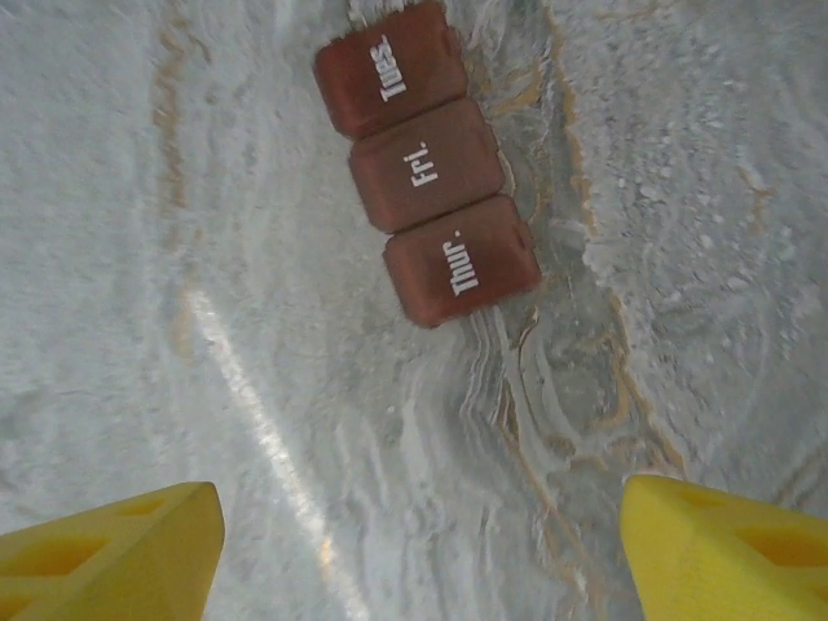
The fingertips would come level with the pill box located at (427, 175) after a forward move of 0.07 m.
The alignment correction needed for the pill box located at (427, 175) in the gripper's own frame is 0.00 m to the right and 0.05 m up.
